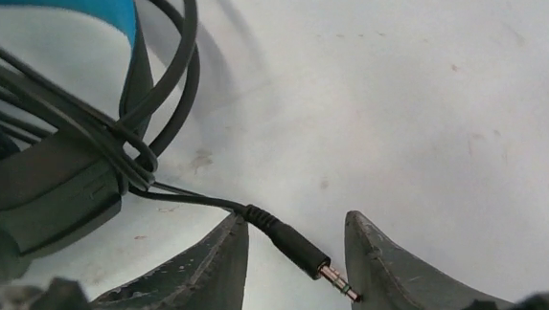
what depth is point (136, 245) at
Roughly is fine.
209 mm

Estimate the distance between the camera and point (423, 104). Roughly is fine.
273 mm

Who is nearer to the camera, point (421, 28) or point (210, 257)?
Point (210, 257)

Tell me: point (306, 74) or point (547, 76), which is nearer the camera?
Point (306, 74)

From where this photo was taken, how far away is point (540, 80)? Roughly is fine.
302 mm

